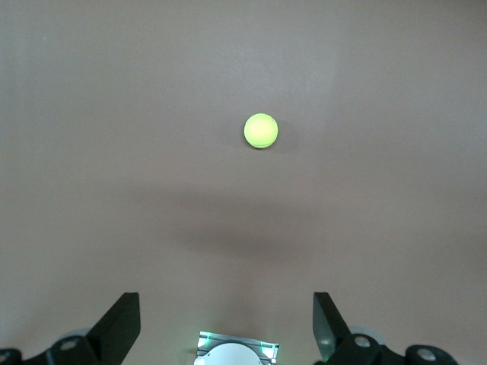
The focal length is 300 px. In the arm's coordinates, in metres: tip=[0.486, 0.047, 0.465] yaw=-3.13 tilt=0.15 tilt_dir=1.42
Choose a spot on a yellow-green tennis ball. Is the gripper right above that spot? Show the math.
Yellow-green tennis ball: at (261, 129)
Where the gripper would land: (246, 162)
Error right in the picture ~ 0.031 m
Error up in the picture ~ 0.070 m
Picture right, in the arm's axes = (cos(yaw), sin(yaw)) = (cos(-3.13), sin(-3.13)) = (-1.000, -0.012)
Picture up, in the arm's axes = (-sin(yaw), cos(yaw)) = (0.012, -1.000)
Move = error right * picture right + error up * picture up = 0.031 * (-1.000, -0.012) + 0.070 * (0.012, -1.000) = (-0.030, -0.070) m
Target = tip + move = (0.486, 0.047) + (-0.030, -0.070) = (0.456, -0.023) m
Distance to move = sqrt((-0.030)**2 + (-0.070)**2) = 0.076 m
Lined up (within 0.02 m)? 0.076 >= 0.02, so no
